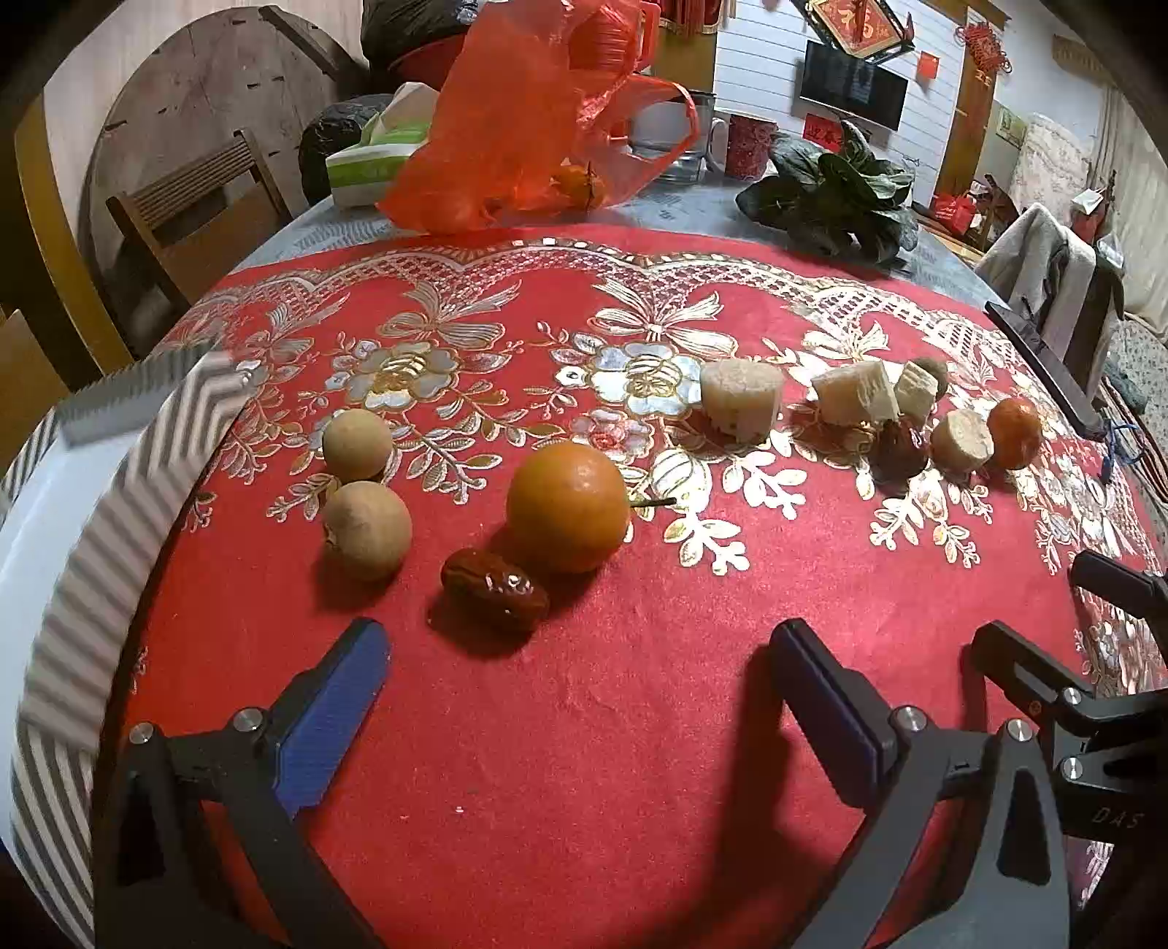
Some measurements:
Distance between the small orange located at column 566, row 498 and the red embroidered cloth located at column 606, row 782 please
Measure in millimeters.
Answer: 70 millimeters
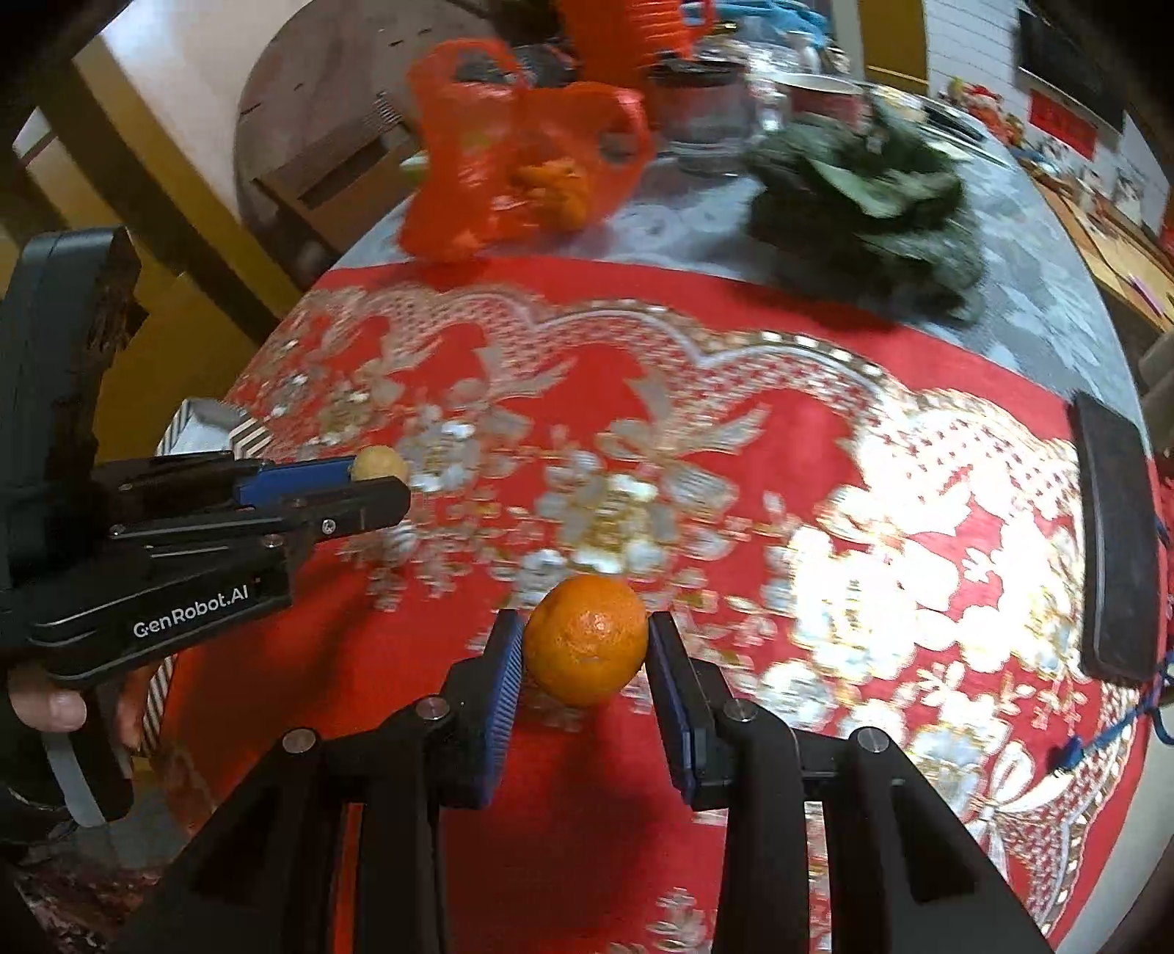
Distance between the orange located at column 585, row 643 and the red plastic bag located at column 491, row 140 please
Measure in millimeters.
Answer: 284 millimeters
